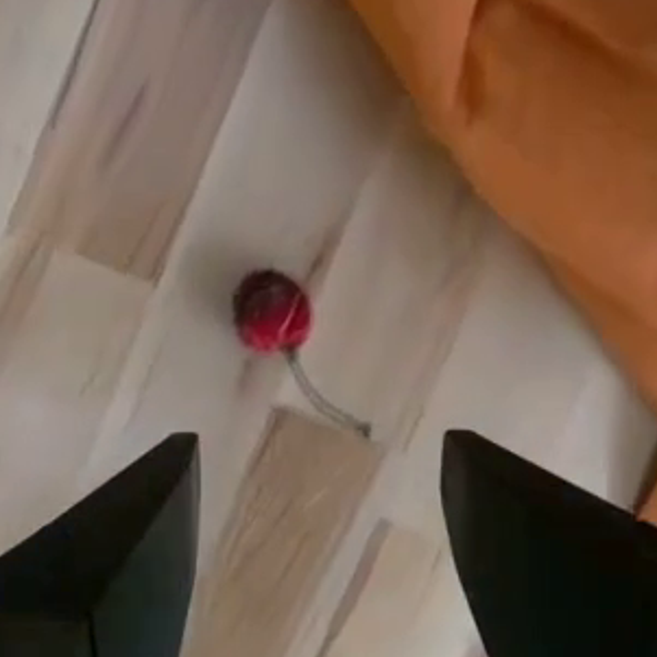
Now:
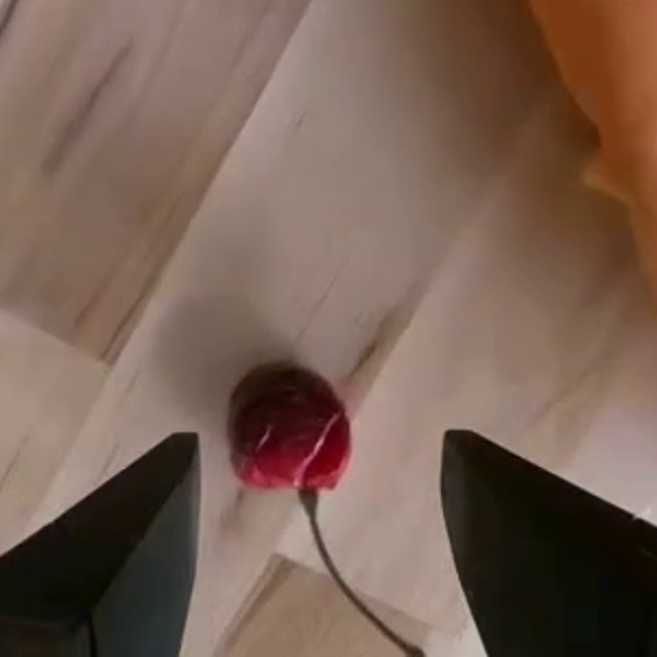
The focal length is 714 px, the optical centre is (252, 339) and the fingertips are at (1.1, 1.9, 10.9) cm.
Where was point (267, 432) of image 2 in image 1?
[257, 311]
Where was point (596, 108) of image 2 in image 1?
[410, 82]
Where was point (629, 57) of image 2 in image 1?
[426, 49]
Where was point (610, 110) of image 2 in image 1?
[416, 82]
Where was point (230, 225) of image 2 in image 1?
[221, 187]
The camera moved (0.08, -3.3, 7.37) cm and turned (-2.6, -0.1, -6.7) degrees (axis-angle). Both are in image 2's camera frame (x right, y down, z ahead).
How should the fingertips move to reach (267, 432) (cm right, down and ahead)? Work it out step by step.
Match in image 1: (257, 311)
Lens distortion: small
Corrected for the turn = (257, 311) rotated by (2.6, 0.1, 6.7) degrees = (263, 279)
Disparity in y = 279 - 432 = -153 px
Pixels from centre = 279 - 339 = -60 px
Depth = (focal length · move down - pixels from centre · move ahead) / disparity = (714 · (-3.3) - (-60) · 7.37) / (-153) = (-2356.2 - (-442.2)) / (-153) = -1914 / (-153) = 12.5 cm
Right of the camera = (x - centre x) · depth / focal length = (267 - 252) · 12.5 / 714 = 0.3 cm
Down from the camera = (y - centre y) · depth / focal length = (432 - 339) · 12.5 / 714 = 1.6 cm
Offset = (right, down, depth) - fingertips = (0.3, 1.6, 12.5) - (1.1, 1.9, 10.9) = (-0.8, -0.3, 1.6) cm
Between the fingers? no
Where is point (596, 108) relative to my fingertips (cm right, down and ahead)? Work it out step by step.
Match in image 1: (410, 82)
Lens distortion: small
Corrected for the turn = (410, 82) rotated by (2.6, 0.1, 6.7) degrees = (445, 66)
Disparity in x = 445 - 596 = -151 px
Pixels from centre = 445 - 252 = 193 px
Depth = (focal length · move right - pixels from centre · move ahead) / disparity = (714 · 0.08 - 193 · 7.37) / (-151) = (57.12 - 1422.41) / (-151) = -1365.29 / (-151) = 9.0 cm
Right of the camera = (x - centre x) · depth / focal length = (596 - 252) · 9.0 / 714 = 4.3 cm
Down from the camera = (y - centre y) · depth / focal length = (108 - 339) · 9.0 / 714 = -2.9 cm
Offset = (right, down, depth) - fingertips = (4.3, -2.9, 9.0) - (1.1, 1.9, 10.9) = (3.2, -4.8, -1.9) cm
Between the fingers? no
